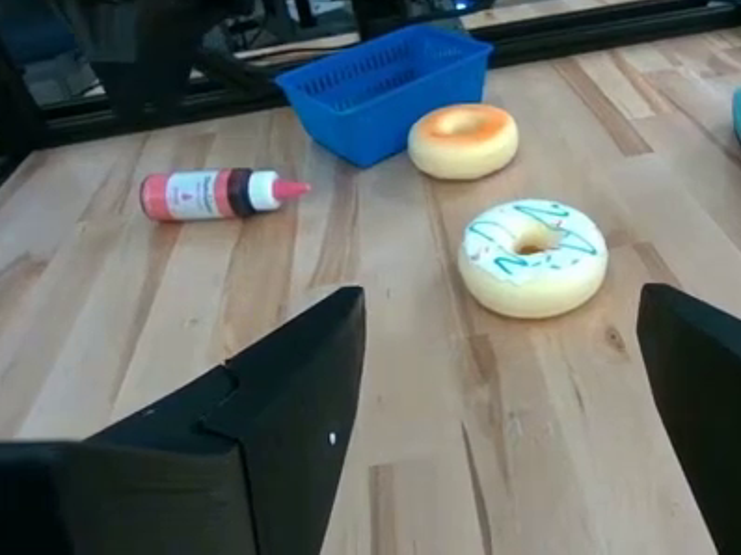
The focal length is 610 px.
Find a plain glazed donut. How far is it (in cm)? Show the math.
Position in the image: (464, 138)
Opposite edges: (408, 142), (518, 142)
Apparent size = 518 - 408 = 110 px
Physical size ≈ 8.1 cm
Distance = focal length · physical size / apparent size = 610 · 8.1 / 110 = 44.9 cm
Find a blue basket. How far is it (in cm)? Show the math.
Position in the image: (336, 82)
Opposite edges: (306, 128), (488, 52)
Apparent size = √((488 - 306)² + (128 - 52)²) = 197 px
Physical size ≈ 15.9 cm
Distance = focal length · physical size / apparent size = 610 · 15.9 / 197 = 49.2 cm
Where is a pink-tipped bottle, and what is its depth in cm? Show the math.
Position in the image: (224, 192)
Opposite edges: (142, 198), (309, 188)
Apparent size = √((309 - 142)² + (198 - 188)²) = 167 px
Physical size ≈ 11.8 cm
Distance = focal length · physical size / apparent size = 610 · 11.8 / 167 = 43.1 cm
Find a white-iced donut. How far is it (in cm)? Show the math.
Position in the image: (533, 246)
Opposite edges: (458, 258), (607, 258)
Apparent size = 607 - 458 = 149 px
Physical size ≈ 7.9 cm
Distance = focal length · physical size / apparent size = 610 · 7.9 / 149 = 32.3 cm
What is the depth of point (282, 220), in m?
0.432
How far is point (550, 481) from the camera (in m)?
0.250
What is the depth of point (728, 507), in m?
0.080
